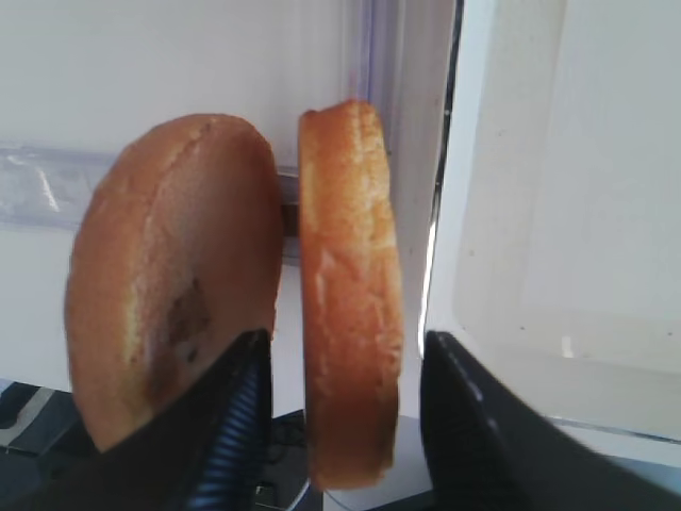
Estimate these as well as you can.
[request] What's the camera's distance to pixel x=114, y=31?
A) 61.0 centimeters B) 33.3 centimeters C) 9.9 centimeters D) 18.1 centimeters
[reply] D)
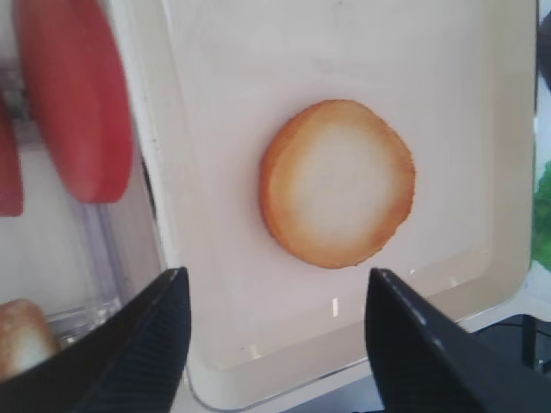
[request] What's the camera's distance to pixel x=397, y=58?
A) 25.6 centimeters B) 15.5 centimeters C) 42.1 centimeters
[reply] A)
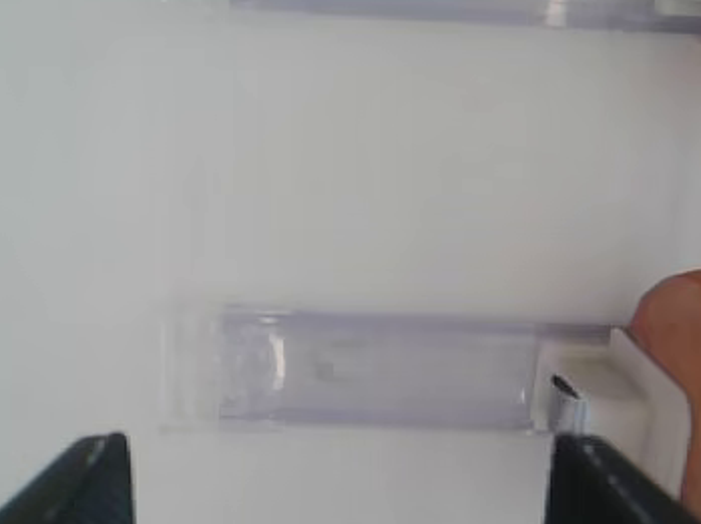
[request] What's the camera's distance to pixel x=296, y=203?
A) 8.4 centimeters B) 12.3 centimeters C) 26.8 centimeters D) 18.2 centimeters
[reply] C)
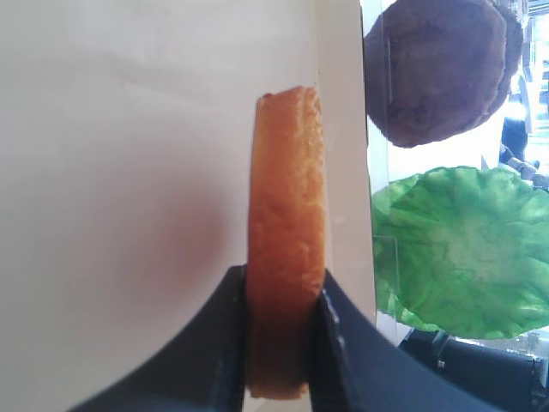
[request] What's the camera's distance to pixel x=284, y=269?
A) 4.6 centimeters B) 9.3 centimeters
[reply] B)
